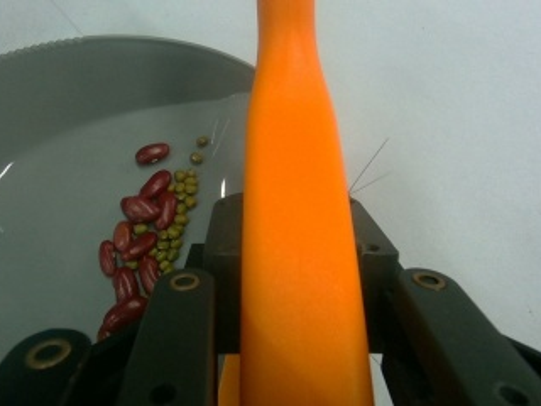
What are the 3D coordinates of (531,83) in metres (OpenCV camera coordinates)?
(0.124, -0.057, 0.181)

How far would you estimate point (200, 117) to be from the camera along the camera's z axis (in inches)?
6.80

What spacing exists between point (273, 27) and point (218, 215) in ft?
0.177

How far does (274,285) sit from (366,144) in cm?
11.1

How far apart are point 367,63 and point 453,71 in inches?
1.64

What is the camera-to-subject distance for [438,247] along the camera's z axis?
5.71 inches

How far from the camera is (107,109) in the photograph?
0.175 metres

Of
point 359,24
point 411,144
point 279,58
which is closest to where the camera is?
point 279,58

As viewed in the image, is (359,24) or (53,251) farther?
(359,24)

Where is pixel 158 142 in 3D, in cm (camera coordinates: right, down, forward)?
(-5.2, -2.8, 16.7)

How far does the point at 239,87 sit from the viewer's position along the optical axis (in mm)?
176

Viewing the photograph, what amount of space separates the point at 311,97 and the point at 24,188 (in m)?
0.137

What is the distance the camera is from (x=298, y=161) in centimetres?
8.5

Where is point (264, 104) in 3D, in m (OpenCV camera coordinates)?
(-0.002, -0.025, 0.092)

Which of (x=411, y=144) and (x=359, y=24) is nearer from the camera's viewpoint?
(x=411, y=144)

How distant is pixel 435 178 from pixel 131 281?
0.429 ft

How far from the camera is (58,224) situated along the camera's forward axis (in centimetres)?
15.0

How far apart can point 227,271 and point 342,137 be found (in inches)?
4.22

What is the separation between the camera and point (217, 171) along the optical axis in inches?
6.31

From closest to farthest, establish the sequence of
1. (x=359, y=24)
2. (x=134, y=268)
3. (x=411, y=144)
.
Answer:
(x=134, y=268) < (x=411, y=144) < (x=359, y=24)

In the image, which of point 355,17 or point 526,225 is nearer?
point 526,225

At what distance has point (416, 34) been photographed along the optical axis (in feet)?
0.638

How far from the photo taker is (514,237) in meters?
0.147
